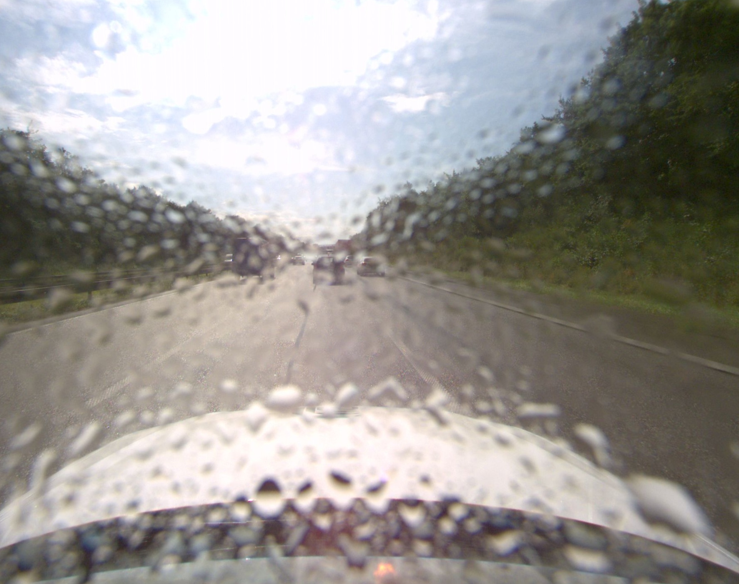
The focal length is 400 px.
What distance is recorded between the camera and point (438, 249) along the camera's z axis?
49.7m

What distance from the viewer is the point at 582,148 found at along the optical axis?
76.5 feet

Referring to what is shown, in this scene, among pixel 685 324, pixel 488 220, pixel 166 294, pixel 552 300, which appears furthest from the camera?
pixel 488 220

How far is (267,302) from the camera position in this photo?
13.1 metres

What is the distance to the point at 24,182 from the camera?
40288 mm

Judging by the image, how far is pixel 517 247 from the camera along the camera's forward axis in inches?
1131

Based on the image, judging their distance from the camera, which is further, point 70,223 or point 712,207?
point 70,223

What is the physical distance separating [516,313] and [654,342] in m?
3.35

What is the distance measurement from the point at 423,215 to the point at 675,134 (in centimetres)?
5084

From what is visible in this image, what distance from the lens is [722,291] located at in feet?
43.2

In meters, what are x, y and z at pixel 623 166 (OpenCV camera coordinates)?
(14.60, -7.37, 25.10)

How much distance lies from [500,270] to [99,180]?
7439 centimetres

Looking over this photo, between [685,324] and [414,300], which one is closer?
[685,324]

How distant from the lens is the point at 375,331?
8128 millimetres

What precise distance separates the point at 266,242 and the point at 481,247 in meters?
19.3

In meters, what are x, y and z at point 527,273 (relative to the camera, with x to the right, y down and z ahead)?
(8.75, -1.12, 24.20)

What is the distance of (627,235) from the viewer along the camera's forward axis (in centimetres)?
1978

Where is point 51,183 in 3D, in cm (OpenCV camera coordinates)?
(-3948, -1316, 4465)

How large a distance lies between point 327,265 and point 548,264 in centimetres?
1212

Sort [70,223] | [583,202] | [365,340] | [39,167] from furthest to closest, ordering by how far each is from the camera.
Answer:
1. [70,223]
2. [39,167]
3. [583,202]
4. [365,340]

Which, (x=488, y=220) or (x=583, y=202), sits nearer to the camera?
(x=583, y=202)

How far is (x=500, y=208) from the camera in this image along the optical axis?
38615 millimetres

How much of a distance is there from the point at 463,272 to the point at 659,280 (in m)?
18.6
